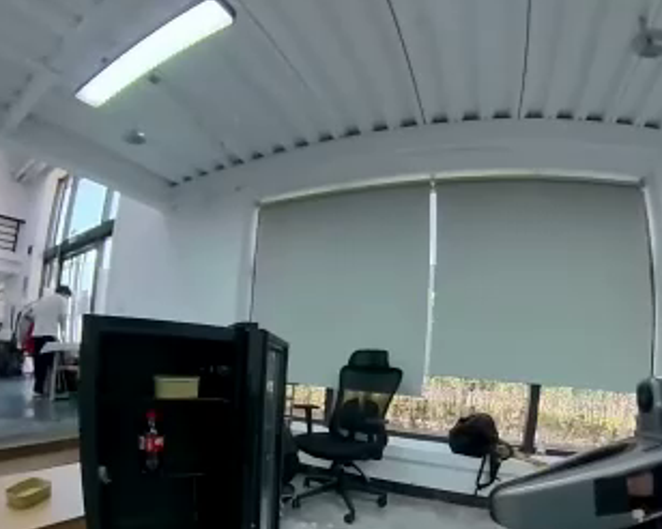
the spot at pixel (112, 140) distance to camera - 2.7 m
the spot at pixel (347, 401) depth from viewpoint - 2.2 m
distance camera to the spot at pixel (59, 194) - 4.2 m
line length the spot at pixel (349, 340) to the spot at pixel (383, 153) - 1.6 m
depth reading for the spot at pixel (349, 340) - 2.6 m
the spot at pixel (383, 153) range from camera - 2.8 m
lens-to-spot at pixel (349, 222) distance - 2.9 m
